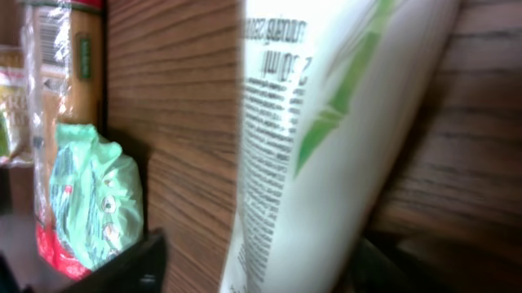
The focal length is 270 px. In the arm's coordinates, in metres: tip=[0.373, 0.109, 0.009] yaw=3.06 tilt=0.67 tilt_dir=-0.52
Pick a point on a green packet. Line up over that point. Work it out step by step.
Green packet: at (95, 185)
Going straight down, the gripper lands at: (258, 242)
Offset right in the picture ≈ -0.137 m
Offset up in the picture ≈ -0.006 m, ignoring height (the point only appears above the landing spot because of the viewpoint)
Picture right, in the arm's axes = (cos(yaw), sin(yaw)) = (cos(3.06), sin(3.06)) = (-0.997, 0.082)
Picture up, in the arm's axes = (-sin(yaw), cos(yaw)) = (-0.082, -0.997)
Move = offset right * picture right + offset up * picture up = -0.137 * (-0.997, 0.082) + (-0.006) * (-0.082, -0.997) = (0.137, -0.005) m
New position = tip + move = (0.373, 0.109) + (0.137, -0.005) = (0.510, 0.104) m
Length of the move = sqrt(0.137^2 + (-0.005)^2) = 0.137 m
Already lined up (within 0.02 m)? 0.137 >= 0.02, so no
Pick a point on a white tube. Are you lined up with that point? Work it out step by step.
White tube: at (341, 54)
Going straight down, the gripper lands at: (258, 242)
Offset right in the picture ≈ 0.028 m
Offset up in the picture ≈ 0.062 m
Picture right, in the arm's axes = (cos(yaw), sin(yaw)) = (cos(3.06), sin(3.06)) = (-0.997, 0.082)
Picture up, in the arm's axes = (-sin(yaw), cos(yaw)) = (-0.082, -0.997)
Move = offset right * picture right + offset up * picture up = 0.028 * (-0.997, 0.082) + 0.062 * (-0.082, -0.997) = (-0.033, -0.060) m
New position = tip + move = (0.373, 0.109) + (-0.033, -0.060) = (0.340, 0.049) m
Length of the move = sqrt((-0.033)^2 + (-0.060)^2) = 0.068 m
Lined up (within 0.02 m)? 0.068 >= 0.02, so no
